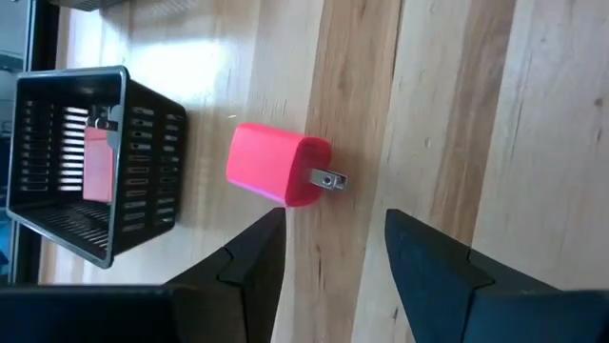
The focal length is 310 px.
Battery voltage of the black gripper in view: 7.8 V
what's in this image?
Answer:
A wrist-camera view of a pinkish-red plug-like block with a metal prong on a wooden surface, with a black slatted basket to the left and open black gripper fingers at the bottom.
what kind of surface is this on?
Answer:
It's a light wooden surface with visible grain.
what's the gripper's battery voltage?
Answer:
7.8 V
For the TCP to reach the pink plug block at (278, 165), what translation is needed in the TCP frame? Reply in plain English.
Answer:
0.023 m left, 0.012 m up and 0.034 m forward to reach the pink plug block at (278, 165).
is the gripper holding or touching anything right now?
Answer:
No, it looks empty.
